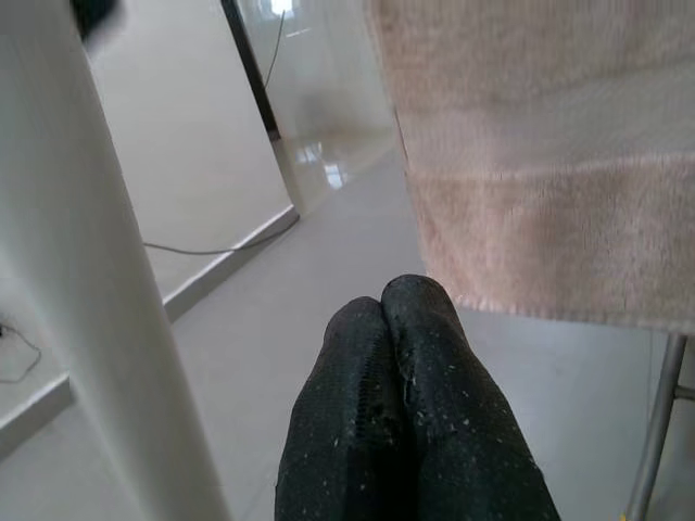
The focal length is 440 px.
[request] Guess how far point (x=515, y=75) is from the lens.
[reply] 19.3 cm.
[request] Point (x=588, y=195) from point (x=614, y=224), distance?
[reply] 1.8 cm.
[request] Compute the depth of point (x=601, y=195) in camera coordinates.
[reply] 20.3 cm.
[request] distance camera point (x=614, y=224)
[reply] 20.7 cm.
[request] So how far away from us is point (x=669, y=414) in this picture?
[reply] 63.3 cm.
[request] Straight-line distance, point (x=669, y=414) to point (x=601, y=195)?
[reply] 60.6 cm.
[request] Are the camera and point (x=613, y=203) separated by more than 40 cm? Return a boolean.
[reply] False
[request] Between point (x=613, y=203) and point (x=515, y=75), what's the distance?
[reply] 7.4 cm.
